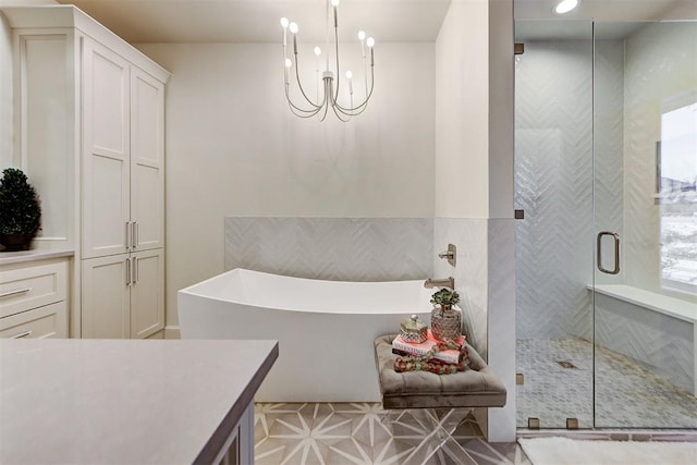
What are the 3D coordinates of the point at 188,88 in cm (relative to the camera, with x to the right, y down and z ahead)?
(-141, -127, 295)

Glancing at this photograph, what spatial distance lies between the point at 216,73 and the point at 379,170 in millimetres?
1683

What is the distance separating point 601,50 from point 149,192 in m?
3.54

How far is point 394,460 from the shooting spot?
1.56 metres

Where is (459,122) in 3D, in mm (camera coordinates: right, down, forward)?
(741, -738, 2236)

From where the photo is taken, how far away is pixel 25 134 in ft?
6.86

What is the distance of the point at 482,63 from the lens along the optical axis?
5.91 ft

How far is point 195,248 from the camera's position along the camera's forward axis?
9.77 feet

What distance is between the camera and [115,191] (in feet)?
7.80

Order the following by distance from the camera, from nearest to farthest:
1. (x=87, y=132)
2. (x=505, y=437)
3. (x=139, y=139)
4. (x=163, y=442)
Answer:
(x=163, y=442)
(x=505, y=437)
(x=87, y=132)
(x=139, y=139)

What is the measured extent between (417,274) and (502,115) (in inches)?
61.4

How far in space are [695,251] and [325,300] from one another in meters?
2.59

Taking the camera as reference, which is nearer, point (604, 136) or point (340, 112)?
point (604, 136)

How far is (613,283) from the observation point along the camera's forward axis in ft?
7.55

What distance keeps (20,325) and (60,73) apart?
60.0 inches

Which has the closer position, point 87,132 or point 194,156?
point 87,132

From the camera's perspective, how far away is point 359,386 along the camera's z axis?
2002mm

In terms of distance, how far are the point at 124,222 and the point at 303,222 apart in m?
1.34

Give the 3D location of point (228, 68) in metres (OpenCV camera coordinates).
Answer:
(-1.06, -1.46, 2.95)

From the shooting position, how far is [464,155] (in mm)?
2121

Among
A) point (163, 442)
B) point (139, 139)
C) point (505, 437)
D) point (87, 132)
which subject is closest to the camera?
point (163, 442)

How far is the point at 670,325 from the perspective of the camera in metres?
2.20

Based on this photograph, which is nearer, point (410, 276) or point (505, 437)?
point (505, 437)
